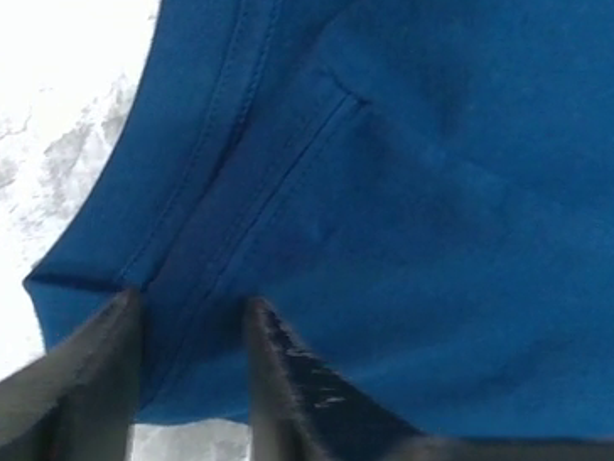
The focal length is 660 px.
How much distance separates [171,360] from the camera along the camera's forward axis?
6.36 inches

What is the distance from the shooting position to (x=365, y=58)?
15.1 centimetres

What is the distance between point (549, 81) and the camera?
156 mm

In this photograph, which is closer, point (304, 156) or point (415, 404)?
point (304, 156)

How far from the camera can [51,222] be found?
159mm

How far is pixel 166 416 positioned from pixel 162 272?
3.8 centimetres

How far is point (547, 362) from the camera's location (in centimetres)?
17.9

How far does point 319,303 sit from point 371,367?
22 mm

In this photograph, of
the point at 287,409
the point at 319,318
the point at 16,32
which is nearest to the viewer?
the point at 287,409

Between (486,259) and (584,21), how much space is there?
0.057 metres

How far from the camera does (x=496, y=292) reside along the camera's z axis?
0.170 meters

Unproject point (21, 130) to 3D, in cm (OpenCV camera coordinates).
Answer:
(-6.9, -2.4, 15.2)

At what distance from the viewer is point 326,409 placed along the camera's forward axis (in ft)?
0.280

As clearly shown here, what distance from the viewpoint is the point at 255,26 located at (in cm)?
14.7

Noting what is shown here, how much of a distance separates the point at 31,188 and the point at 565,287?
5.30 inches

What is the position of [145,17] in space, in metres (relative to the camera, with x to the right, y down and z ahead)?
(-0.037, -0.049, 0.149)

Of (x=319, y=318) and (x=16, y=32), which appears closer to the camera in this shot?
(x=16, y=32)

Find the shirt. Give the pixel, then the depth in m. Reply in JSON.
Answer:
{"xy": [474, 127], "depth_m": 0.158}
